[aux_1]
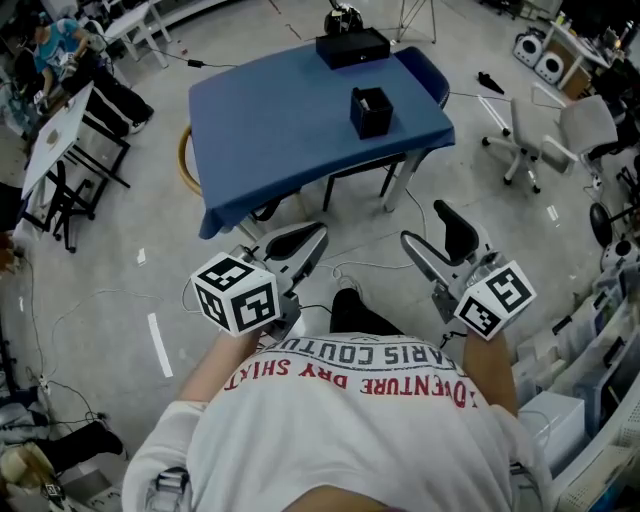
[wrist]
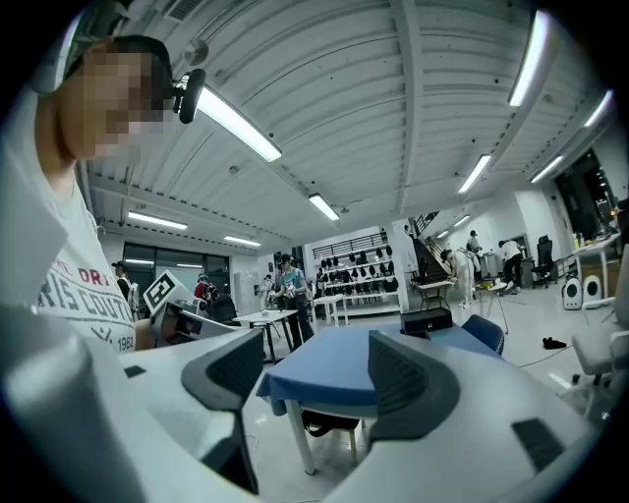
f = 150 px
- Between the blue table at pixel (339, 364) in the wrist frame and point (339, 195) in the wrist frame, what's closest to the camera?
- the blue table at pixel (339, 364) in the wrist frame
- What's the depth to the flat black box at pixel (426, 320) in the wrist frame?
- 0.57 m
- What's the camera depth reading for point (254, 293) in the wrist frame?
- 4.40 m
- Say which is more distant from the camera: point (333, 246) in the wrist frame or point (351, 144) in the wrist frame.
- point (333, 246) in the wrist frame
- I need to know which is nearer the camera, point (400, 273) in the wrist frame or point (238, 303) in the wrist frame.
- point (400, 273) in the wrist frame
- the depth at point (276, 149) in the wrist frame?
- 1.32 m
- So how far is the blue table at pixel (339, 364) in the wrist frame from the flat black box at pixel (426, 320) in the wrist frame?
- 0.45 m
